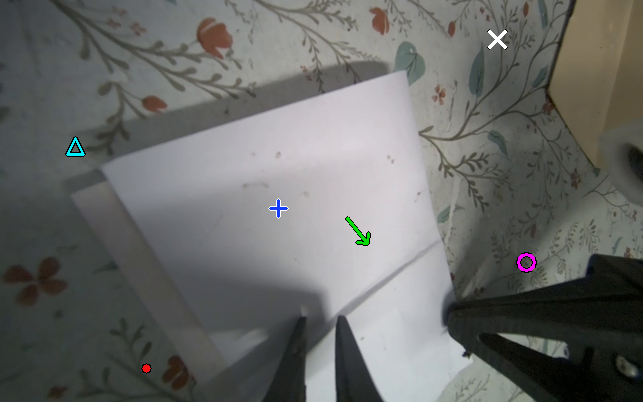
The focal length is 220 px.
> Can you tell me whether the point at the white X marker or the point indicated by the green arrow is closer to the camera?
point indicated by the green arrow
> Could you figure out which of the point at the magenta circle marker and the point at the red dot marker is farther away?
point at the magenta circle marker
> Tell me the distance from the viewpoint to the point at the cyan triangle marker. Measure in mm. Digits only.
66
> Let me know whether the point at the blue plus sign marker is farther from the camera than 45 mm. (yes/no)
Yes.
